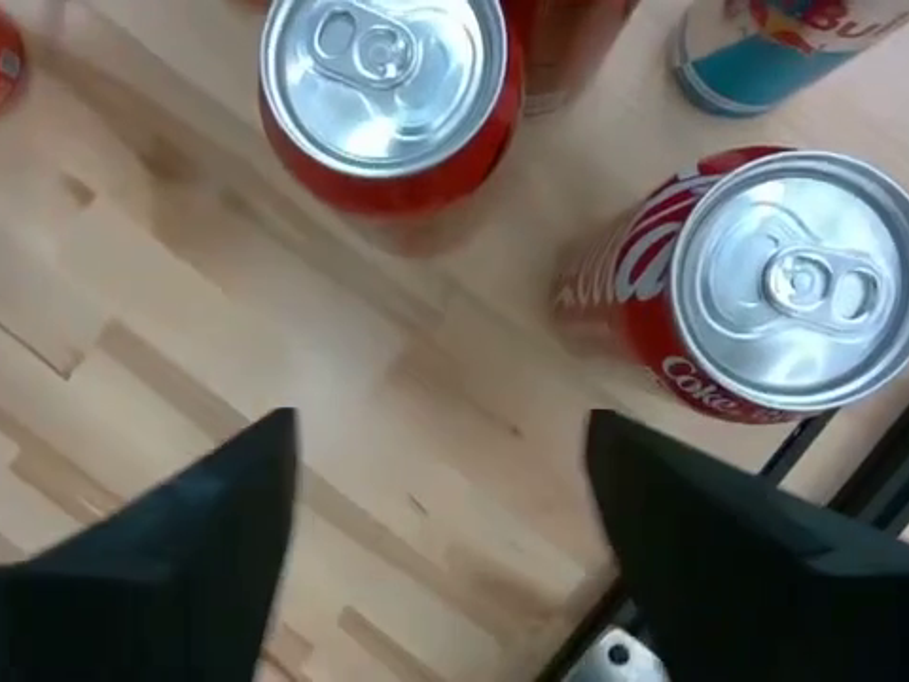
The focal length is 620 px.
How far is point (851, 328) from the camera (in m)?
0.126
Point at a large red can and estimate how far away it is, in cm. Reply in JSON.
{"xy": [389, 74], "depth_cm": 13.4}
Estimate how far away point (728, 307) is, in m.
0.126
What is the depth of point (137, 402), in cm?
31.5
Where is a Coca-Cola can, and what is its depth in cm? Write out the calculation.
Location: (758, 290)
Endpoints: (689, 403), (821, 152)
Size in the image = √((821 − 689)² + (403 − 152)²) = 284 px
True size ≈ 5.9 cm
Distance = focal length × true size ÷ size in the image = 620 × 5.9 ÷ 284 = 12.9 cm
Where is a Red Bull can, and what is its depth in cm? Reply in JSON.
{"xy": [754, 48], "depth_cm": 19.3}
